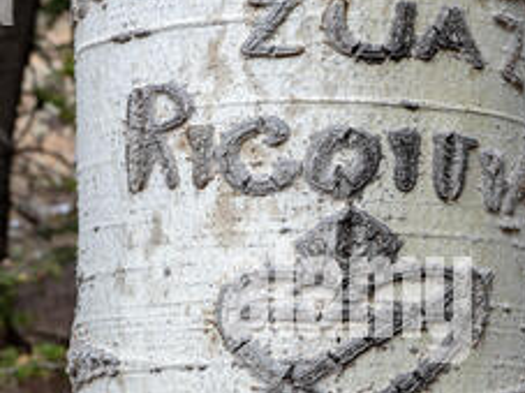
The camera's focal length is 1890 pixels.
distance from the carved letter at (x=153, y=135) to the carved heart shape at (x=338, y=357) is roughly 0.19 m
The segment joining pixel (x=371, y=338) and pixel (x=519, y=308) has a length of 0.13 m.
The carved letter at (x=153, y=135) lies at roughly 1.24 m from the camera.
